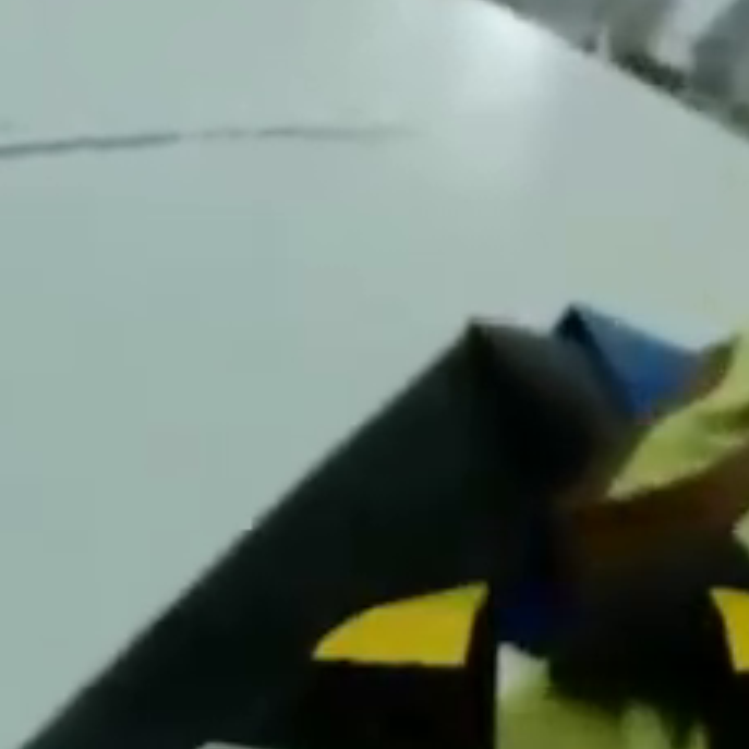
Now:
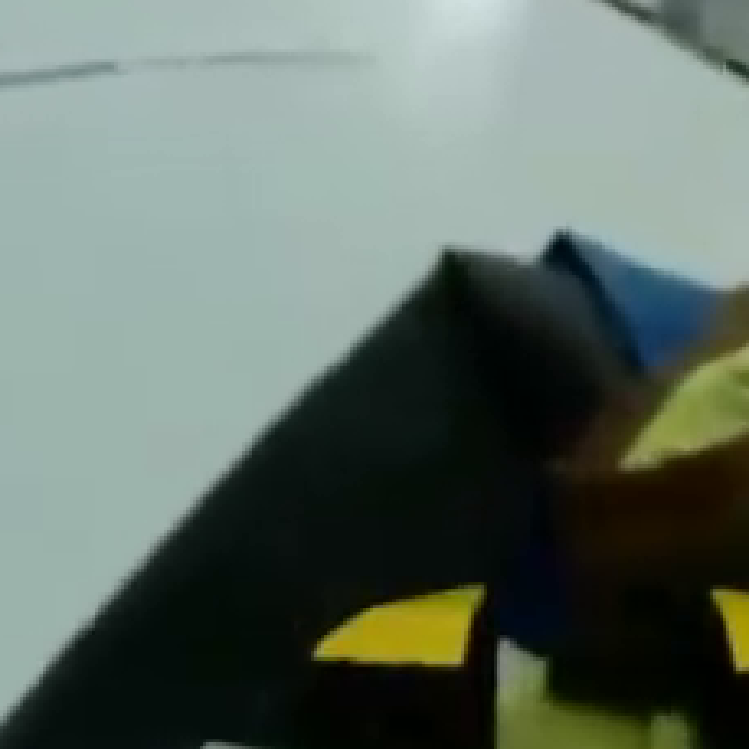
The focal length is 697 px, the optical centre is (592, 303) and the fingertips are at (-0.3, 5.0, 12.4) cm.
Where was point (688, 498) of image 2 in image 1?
[659, 518]
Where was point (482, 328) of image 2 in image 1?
[504, 390]
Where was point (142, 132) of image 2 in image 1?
[200, 202]
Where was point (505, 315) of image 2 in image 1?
[525, 379]
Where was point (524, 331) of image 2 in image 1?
[542, 393]
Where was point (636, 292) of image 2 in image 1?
[633, 358]
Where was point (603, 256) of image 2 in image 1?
[609, 328]
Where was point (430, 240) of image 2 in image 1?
[458, 312]
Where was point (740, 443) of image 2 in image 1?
[703, 475]
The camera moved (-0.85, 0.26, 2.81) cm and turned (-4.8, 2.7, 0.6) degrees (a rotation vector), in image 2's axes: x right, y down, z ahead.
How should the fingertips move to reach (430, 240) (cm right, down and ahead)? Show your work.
Same point in image 1: (458, 312)
Lens distortion: too large to triangulate
Depth by eye ≈ 24.1 cm
Right of the camera = (x − centre x) × depth ÷ focal length = (430 − 592) × 24.1 ÷ 697 = -5.6 cm
Down from the camera = (y − centre y) × depth ÷ focal length = (240 − 303) × 24.1 ÷ 697 = -2.2 cm
Offset = (right, down, depth) − fingertips = (-5.6, -2.2, 24.1) − (-0.3, 5.0, 12.4) = (-5.3, -7.2, 11.7) cm
Would the fingertips close on that exact spot? no
